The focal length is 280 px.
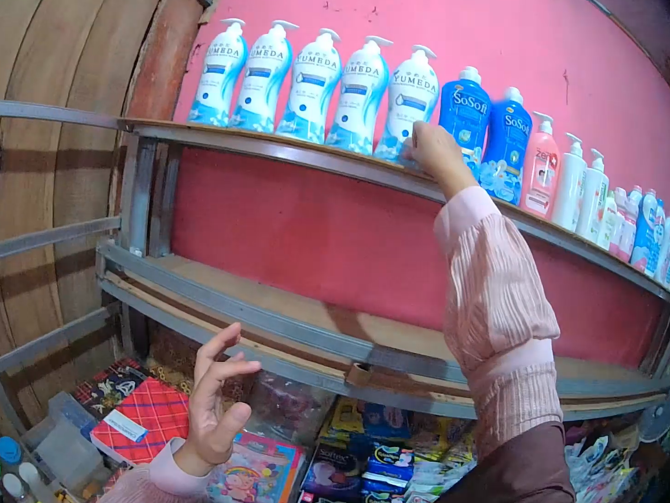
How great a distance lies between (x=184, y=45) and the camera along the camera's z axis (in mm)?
625

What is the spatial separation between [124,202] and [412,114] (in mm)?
678

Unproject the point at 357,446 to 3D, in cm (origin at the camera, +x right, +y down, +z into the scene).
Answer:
(7.8, 53.9, 64.1)

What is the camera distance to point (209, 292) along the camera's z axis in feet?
1.454

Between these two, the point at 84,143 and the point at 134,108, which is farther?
the point at 134,108

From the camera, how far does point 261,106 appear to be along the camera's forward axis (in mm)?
443

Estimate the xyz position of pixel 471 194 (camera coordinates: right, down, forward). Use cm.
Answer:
(15.5, -6.2, 28.6)

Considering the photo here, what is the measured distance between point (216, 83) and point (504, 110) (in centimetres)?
54.5

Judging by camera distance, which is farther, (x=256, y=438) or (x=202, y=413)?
(x=256, y=438)

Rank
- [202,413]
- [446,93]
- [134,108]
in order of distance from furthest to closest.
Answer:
[134,108] > [446,93] > [202,413]

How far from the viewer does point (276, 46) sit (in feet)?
1.358

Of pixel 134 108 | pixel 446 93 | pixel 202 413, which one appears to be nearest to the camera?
pixel 202 413

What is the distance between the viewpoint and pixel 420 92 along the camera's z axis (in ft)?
1.373

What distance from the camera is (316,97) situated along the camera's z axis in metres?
0.449

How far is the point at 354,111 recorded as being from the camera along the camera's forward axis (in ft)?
1.466

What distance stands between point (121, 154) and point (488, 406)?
2.879ft

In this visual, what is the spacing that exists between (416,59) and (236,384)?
85.1 cm

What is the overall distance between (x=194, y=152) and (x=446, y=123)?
2.071ft

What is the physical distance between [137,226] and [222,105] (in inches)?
16.49

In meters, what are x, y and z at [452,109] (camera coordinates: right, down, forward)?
(0.212, -0.242, 0.415)

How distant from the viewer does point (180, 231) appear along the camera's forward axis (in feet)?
2.519

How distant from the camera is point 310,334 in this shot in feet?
1.398
